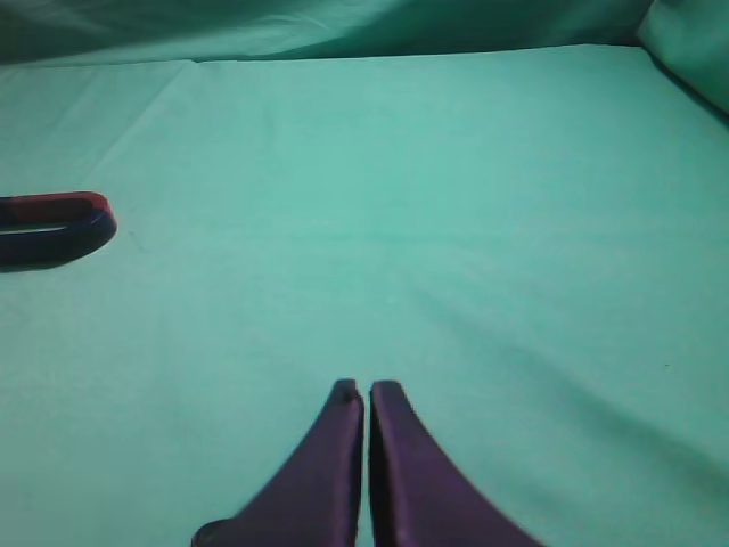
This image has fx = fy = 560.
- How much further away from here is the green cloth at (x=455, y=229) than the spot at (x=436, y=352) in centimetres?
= 8.4
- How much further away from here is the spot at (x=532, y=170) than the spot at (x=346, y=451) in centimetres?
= 35.8
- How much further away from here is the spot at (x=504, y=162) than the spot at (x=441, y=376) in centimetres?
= 16.2
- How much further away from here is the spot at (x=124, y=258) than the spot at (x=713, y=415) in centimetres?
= 10.7
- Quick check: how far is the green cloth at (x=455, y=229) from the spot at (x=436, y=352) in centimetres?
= 11.2
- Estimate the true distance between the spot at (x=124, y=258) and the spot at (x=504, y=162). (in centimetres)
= 29.4
